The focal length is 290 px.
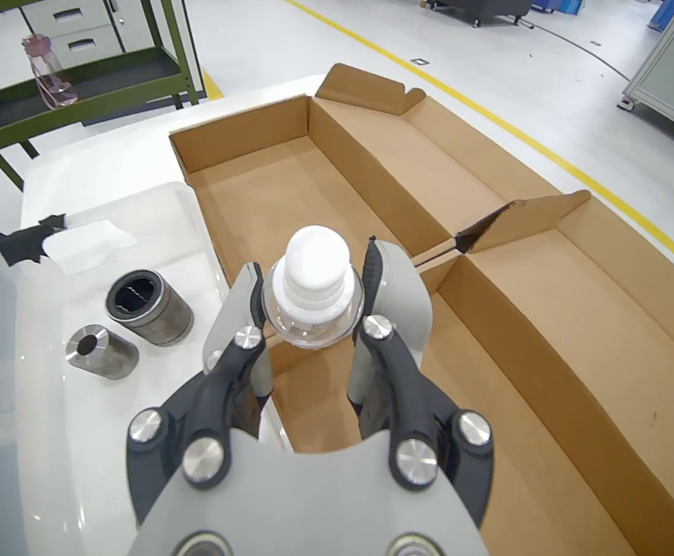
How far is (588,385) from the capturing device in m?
0.21

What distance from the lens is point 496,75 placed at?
1.92 metres

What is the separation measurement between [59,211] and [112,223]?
0.21 metres

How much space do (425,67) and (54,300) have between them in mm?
2405

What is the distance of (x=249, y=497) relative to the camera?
53 mm

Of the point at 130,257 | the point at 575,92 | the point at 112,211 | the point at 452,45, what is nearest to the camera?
the point at 112,211

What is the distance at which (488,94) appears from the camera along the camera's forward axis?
5.771 feet

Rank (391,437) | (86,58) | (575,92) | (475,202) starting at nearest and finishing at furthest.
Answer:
(391,437)
(475,202)
(86,58)
(575,92)

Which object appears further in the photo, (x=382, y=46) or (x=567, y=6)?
(x=567, y=6)

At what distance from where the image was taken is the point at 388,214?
35.2 cm

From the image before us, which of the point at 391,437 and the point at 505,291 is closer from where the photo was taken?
the point at 391,437

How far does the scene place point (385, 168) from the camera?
12.80 inches

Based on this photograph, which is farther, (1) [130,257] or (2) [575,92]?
(2) [575,92]

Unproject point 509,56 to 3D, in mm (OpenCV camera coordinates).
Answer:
(1386, -1769, 2120)

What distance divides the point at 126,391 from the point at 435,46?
288.9 cm

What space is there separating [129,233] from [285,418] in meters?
0.23

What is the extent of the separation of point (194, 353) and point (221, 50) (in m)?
2.51

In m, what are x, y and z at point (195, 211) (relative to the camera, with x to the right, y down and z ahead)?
(-0.129, -0.060, 0.250)

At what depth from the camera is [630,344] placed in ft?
0.86

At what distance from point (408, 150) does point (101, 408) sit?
0.46 meters

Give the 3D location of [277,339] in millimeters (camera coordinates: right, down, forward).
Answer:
(-47, 47, 221)

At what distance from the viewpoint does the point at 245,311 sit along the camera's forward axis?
10.1 centimetres

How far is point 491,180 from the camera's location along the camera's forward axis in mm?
428
